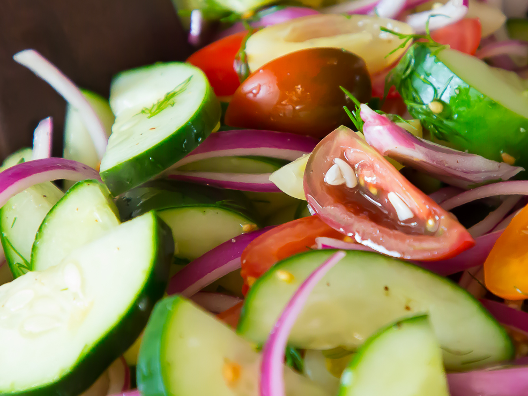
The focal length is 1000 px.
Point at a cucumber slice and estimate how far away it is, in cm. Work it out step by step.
Position in the image: (372, 306)
Opposite edges: (250, 291), (503, 327)
Span in pixels = √((503 − 250)² + (327 − 291)²) = 256 px
Real span ≈ 3.9 cm
Depth = focal length × real span ÷ span in pixels = 1000 × 3.9 ÷ 256 = 15.2 cm
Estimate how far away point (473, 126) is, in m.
0.176
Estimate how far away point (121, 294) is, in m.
0.152
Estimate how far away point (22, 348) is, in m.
0.155
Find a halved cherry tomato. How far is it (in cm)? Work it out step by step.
Position in the image: (377, 202)
Opposite edges: (309, 157), (456, 253)
Span in pixels = √((456 − 309)² + (253 − 157)²) = 176 px
Real span ≈ 2.9 cm
Depth = focal length × real span ÷ span in pixels = 1000 × 2.9 ÷ 176 = 16.5 cm
